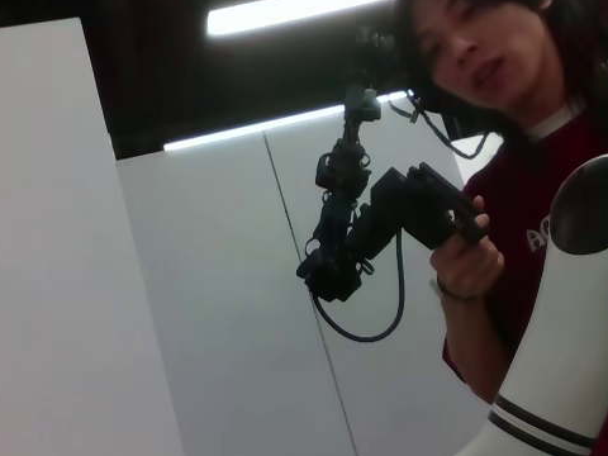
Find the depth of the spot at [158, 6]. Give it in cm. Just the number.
390

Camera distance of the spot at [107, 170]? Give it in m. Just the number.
0.91

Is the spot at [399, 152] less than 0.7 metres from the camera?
no

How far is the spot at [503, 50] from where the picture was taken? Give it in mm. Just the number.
893

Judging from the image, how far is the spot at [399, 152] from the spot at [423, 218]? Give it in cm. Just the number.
80

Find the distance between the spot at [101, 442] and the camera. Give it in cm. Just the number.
79

